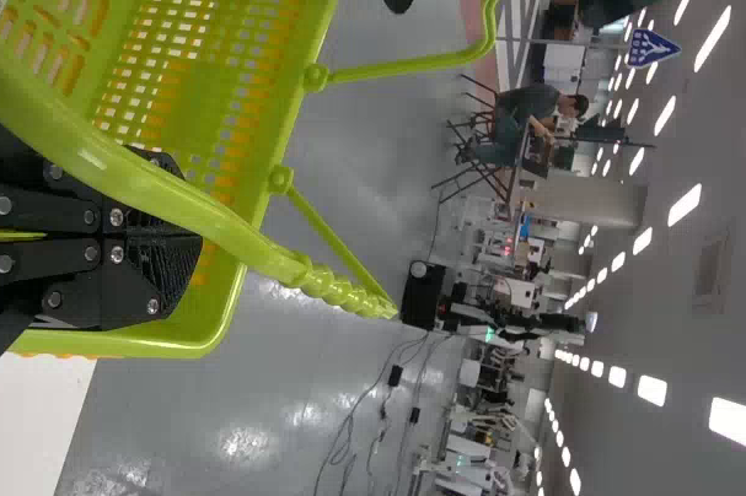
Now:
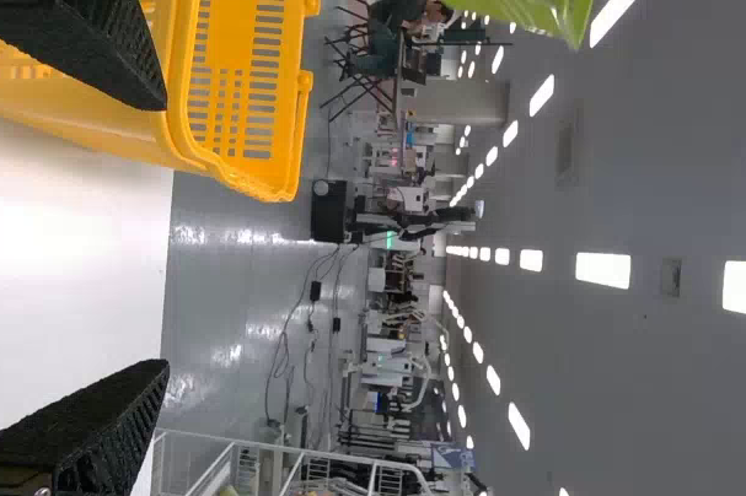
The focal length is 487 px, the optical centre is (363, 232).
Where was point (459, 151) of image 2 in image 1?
[582, 251]
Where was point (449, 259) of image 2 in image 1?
[556, 364]
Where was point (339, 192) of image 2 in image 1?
[437, 277]
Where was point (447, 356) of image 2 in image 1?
[540, 475]
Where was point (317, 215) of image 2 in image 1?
[410, 297]
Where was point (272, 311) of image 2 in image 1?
[341, 389]
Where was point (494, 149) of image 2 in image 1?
[622, 255]
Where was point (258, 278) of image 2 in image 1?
[331, 354]
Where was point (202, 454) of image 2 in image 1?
out of view
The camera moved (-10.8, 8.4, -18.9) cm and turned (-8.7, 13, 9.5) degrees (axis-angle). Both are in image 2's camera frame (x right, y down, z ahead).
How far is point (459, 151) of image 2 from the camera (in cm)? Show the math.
Same point in image 1: (582, 251)
Lens distortion: small
Corrected for the turn = (582, 251) rotated by (8.7, -13, -9.5) degrees = (456, 153)
Disparity in x = 456 - 459 = -3 px, too small to triangulate
Depth by eye ≈ 799.8 cm
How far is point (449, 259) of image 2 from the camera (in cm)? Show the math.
Same point in image 1: (556, 364)
Lens distortion: small
Corrected for the turn = (556, 364) rotated by (8.7, -13, -9.5) degrees = (445, 260)
Disparity in x = 445 - 449 = -4 px, too small to triangulate
Depth by eye ≈ 886.2 cm
